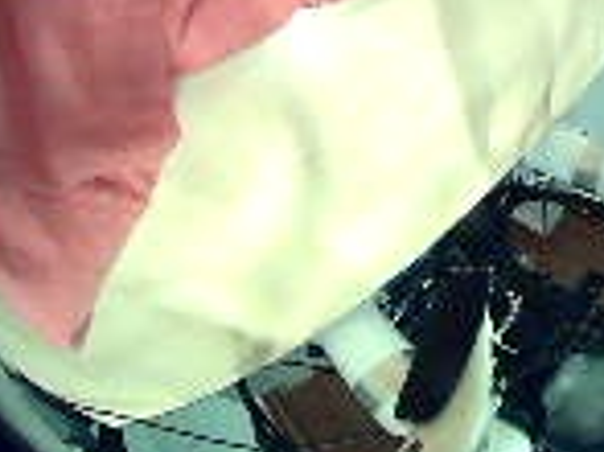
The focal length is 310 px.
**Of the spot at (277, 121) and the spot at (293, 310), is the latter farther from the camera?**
Yes.

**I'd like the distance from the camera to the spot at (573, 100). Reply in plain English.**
Roughly 41 cm from the viewpoint.

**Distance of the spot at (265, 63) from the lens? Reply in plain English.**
It's about 20 cm away.

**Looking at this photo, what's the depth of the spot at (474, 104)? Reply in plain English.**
The camera is 30 cm from the spot at (474, 104).

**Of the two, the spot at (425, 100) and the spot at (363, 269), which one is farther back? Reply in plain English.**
That's the spot at (363, 269).

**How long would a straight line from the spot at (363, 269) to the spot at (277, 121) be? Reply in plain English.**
Roughly 22 cm in a straight line.

